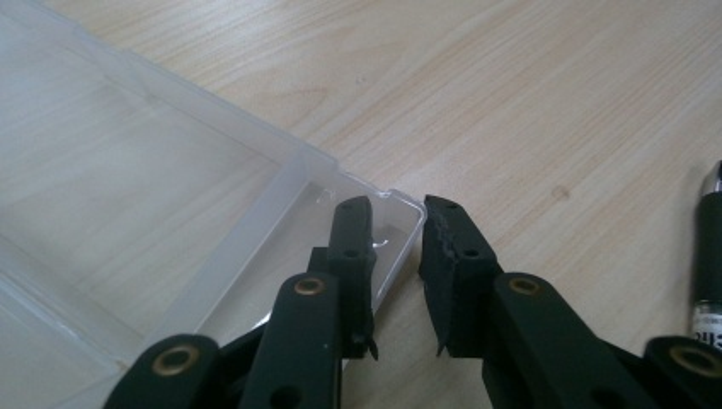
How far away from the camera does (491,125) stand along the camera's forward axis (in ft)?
0.46

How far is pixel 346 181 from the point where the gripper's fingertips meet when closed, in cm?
2.3

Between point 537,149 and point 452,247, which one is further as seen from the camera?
point 537,149

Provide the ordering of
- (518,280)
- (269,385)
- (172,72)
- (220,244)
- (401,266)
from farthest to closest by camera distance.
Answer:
1. (172,72)
2. (220,244)
3. (401,266)
4. (518,280)
5. (269,385)

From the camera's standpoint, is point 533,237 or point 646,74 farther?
point 646,74

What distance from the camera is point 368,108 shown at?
14.3 cm

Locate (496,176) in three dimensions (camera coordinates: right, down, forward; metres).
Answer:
(0.048, -0.010, 0.131)

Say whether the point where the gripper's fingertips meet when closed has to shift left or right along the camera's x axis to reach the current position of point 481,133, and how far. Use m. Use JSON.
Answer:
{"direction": "right", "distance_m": 0.035}

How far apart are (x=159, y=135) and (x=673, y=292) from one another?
0.18 meters

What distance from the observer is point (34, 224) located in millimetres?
120

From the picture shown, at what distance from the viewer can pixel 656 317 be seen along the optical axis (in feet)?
0.36

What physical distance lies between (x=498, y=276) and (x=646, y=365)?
26mm

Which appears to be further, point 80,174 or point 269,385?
point 80,174

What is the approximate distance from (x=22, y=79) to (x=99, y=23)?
0.04m

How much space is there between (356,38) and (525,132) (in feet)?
0.26

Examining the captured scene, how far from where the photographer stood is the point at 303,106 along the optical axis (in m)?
0.14

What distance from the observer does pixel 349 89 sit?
147 mm

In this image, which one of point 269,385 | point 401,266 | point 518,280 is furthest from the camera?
point 401,266

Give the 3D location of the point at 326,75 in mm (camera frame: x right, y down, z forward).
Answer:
(-14, -52, 149)

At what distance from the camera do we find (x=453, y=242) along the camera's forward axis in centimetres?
7.7

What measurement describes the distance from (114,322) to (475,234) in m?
0.10

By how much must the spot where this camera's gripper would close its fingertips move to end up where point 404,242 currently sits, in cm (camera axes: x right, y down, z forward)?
(0.2, 0.3, -1.2)

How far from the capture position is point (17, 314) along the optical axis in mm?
108

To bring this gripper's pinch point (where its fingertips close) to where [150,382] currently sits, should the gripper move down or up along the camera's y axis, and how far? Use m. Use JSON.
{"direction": "down", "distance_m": 0.018}

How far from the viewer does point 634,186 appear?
0.427 ft

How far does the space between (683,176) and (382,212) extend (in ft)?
0.37

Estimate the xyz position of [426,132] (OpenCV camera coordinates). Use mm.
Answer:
(24, -27, 139)
